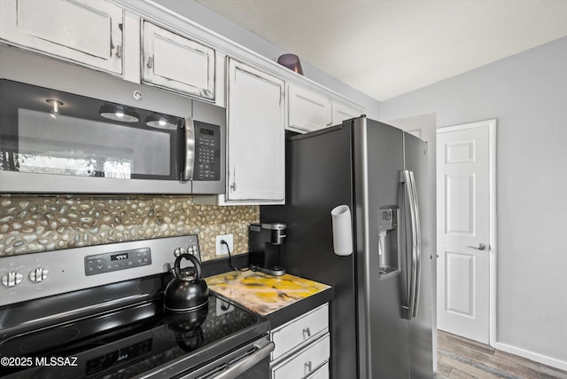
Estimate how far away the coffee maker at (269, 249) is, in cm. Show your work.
Endpoints: (268, 222), (268, 274)
Real span ≈ 32.7 cm
Span in pixels = 274 − 222 = 52 px
Focal length ≈ 270 px
Depth = focal length × real span / span in pixels = 270 × 32.7 / 52 = 169.8 cm
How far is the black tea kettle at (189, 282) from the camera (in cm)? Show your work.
Endpoints: (185, 252), (185, 312)
Real span ≈ 25.7 cm
Span in pixels = 312 − 252 = 60 px
Depth = focal length × real span / span in pixels = 270 × 25.7 / 60 = 115.7 cm
